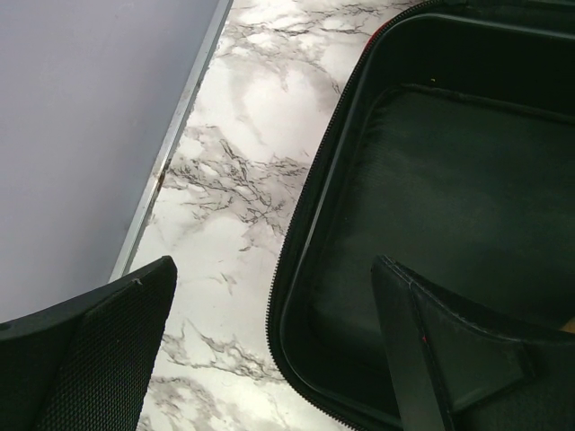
Q1. distance camera point x=198, y=105
A1. approx. 307mm

Q2. Pick the nearer of point x=256, y=184 and point x=15, y=82.
A2. point x=15, y=82

Q3. What depth does the camera see point x=32, y=56 at?
A3. approx. 211mm

Q4. What's the distance to point x=47, y=257 from the camera position?
A4. approx. 263mm

Q5. Between point x=13, y=256 and point x=269, y=48, which is nearer the lens?
A5. point x=13, y=256

